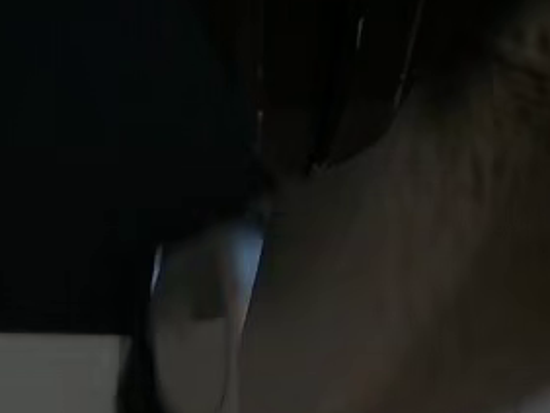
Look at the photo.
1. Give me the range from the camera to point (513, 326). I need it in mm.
Approx. 132 mm
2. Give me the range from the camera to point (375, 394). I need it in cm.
Approx. 16.3 cm
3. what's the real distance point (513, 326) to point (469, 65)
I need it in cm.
Approx. 5.5 cm
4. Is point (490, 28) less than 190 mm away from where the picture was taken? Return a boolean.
True
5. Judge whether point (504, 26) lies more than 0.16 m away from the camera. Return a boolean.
False
